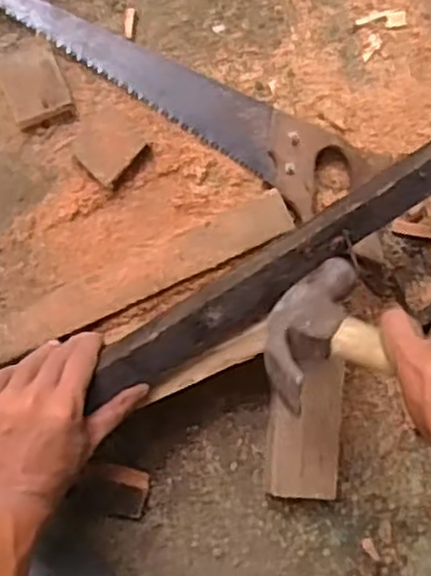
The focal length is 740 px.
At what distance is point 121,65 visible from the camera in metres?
0.665

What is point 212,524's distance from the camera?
0.672 m

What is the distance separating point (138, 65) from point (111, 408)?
306 millimetres

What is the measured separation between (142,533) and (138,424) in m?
0.098

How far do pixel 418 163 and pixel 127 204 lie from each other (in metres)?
0.257

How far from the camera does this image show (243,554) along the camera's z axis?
673 mm

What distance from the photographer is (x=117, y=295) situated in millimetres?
613

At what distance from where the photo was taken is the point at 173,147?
2.189 ft

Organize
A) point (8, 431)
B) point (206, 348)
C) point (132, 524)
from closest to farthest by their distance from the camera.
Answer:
point (8, 431) < point (206, 348) < point (132, 524)

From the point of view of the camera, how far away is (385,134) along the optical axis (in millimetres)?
687

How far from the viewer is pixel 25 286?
663mm

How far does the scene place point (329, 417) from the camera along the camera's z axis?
64.6 cm

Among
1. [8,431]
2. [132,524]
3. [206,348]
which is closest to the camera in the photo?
[8,431]

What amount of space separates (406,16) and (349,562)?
20.01 inches

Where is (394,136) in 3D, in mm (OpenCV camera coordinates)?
(165, -139, 688)

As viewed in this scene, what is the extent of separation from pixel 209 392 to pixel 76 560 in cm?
18.8

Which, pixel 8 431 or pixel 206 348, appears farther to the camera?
pixel 206 348

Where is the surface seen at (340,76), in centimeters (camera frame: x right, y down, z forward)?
(11.5, -19.4, 68.7)

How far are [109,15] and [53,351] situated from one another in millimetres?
312

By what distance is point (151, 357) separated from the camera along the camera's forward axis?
0.566 meters

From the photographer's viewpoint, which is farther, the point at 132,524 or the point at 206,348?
the point at 132,524

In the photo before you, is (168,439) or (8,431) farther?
(168,439)

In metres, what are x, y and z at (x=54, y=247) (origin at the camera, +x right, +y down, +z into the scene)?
(-0.143, -0.036, 0.665)
